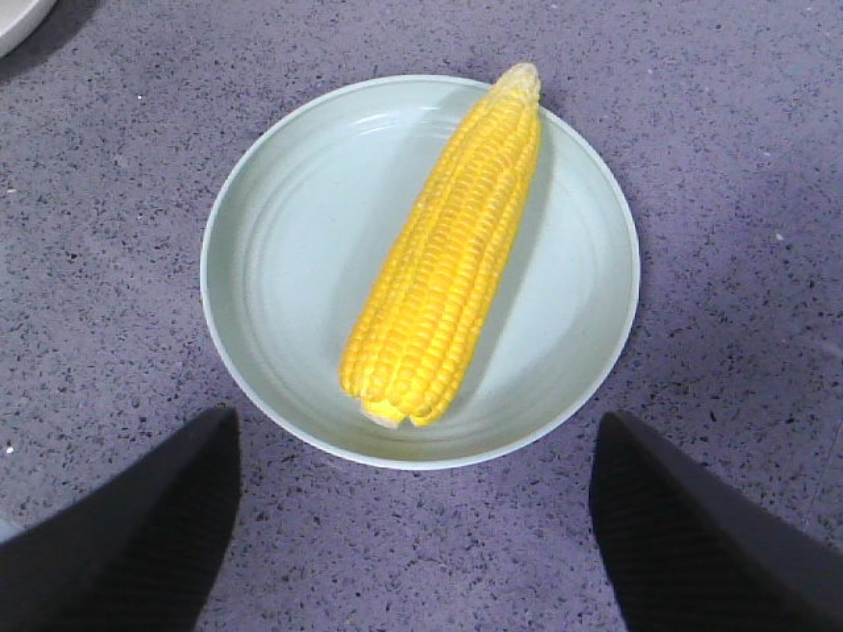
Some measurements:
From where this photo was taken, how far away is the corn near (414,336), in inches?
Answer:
10.0 in.
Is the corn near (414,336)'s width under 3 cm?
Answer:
No.
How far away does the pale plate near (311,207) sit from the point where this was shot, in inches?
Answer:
12.7 in.
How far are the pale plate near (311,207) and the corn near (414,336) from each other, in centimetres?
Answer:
10.5 cm.
